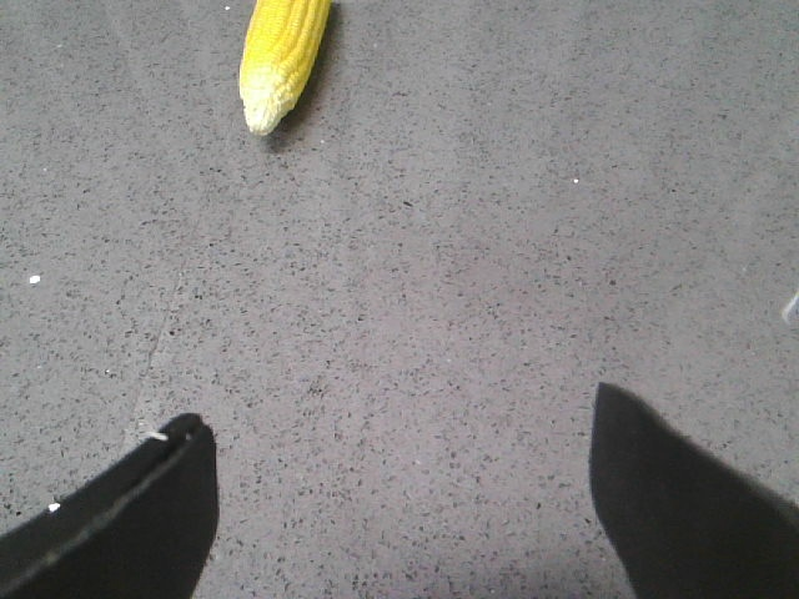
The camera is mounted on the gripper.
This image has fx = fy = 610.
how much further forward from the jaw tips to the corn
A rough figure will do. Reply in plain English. Still 35 cm.
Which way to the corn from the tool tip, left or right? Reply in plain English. Left, I think.
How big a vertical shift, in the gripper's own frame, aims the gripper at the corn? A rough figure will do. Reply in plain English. Offset is 9 cm up.
